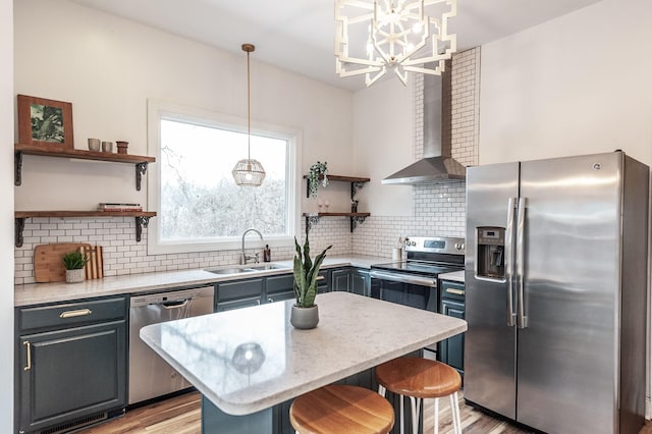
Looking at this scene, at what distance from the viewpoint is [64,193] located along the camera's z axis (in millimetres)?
2982

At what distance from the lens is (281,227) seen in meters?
4.48

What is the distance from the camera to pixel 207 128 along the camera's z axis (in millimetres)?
3875

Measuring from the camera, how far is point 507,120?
3588 mm

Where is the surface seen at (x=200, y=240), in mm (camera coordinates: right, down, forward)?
(-1248, 237, 3766)

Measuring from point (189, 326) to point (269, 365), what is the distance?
2.06 ft

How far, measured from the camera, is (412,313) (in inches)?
80.4

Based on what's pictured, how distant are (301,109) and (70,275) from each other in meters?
2.94

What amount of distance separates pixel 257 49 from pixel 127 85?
1.30 m

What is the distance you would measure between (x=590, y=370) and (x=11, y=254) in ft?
11.8

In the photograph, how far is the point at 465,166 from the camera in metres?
3.85

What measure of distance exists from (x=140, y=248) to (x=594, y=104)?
3999 mm

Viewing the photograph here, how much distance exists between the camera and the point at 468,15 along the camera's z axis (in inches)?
126

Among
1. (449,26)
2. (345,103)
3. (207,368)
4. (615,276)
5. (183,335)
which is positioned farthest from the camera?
(345,103)

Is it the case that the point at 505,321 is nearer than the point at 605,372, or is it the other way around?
the point at 605,372

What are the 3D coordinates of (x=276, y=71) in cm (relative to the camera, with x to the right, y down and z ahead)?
(-56, -165, 432)

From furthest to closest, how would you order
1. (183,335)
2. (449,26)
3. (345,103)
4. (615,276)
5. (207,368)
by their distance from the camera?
(345,103), (449,26), (615,276), (183,335), (207,368)

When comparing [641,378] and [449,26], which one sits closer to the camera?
[641,378]

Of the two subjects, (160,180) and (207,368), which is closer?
(207,368)

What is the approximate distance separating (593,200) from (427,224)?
2.08 meters

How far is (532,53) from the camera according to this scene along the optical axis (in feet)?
11.2

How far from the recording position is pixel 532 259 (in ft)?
8.25

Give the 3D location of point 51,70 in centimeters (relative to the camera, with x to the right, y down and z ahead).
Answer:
(-212, -113, 293)
